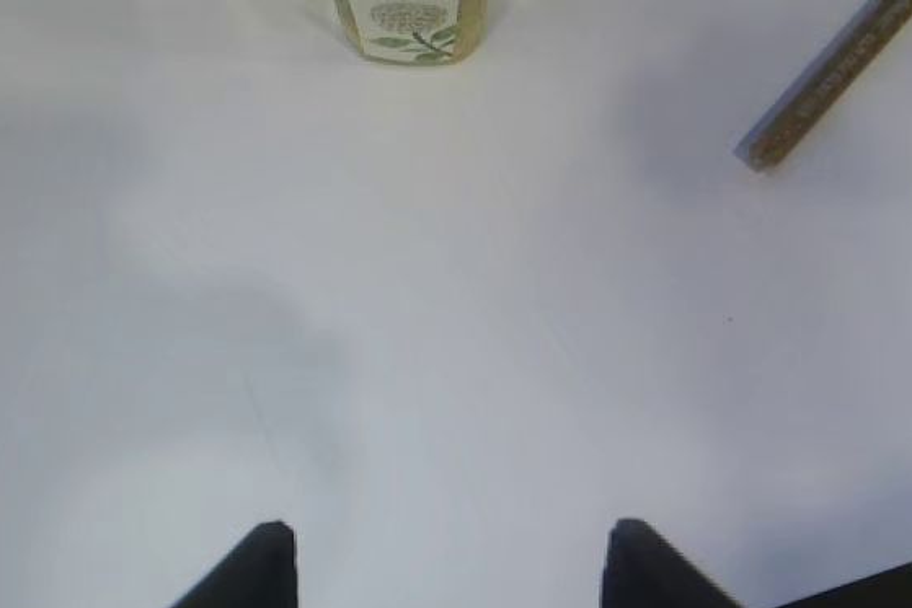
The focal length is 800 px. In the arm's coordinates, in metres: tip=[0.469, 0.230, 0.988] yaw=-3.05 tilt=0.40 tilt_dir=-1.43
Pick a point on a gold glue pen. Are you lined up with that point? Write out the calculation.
Gold glue pen: pixel (826, 80)
Where the gripper would land: (454, 453)
Error right in the picture ≈ 0.153 m
Error up in the picture ≈ 0.157 m
Picture right, in the arm's axes = (cos(yaw), sin(yaw)) = (cos(-3.05), sin(-3.05)) = (-0.996, -0.091)
Picture up, in the arm's axes = (-sin(yaw), cos(yaw)) = (0.091, -0.996)
Move = error right × picture right + error up × picture up = 0.153 × (-0.996, -0.091) + 0.157 × (0.091, -0.996) = (-0.138, -0.170) m
Goal = tip + move = (0.469, 0.230) + (-0.138, -0.170) = (0.331, 0.060) m
Length of the move = √((-0.138)² + (-0.170)²) = 0.219 m
Lined up (within 0.02 m)? 0.219 ≥ 0.02, so no
